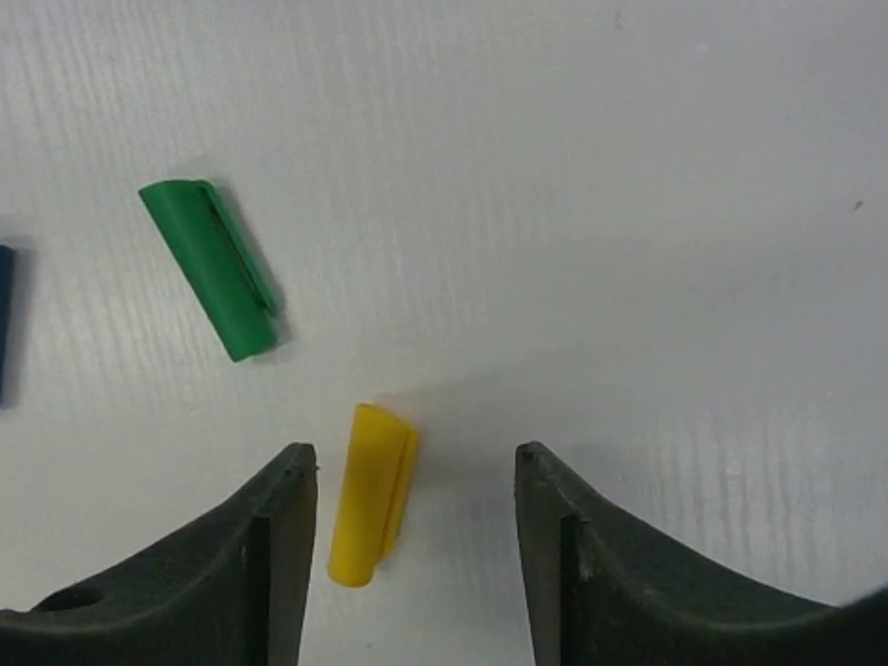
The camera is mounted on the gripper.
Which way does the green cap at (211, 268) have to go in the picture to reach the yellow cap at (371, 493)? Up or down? Down.
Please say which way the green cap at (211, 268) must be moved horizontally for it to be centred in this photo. Right.
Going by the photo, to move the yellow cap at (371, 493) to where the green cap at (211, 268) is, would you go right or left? Left.
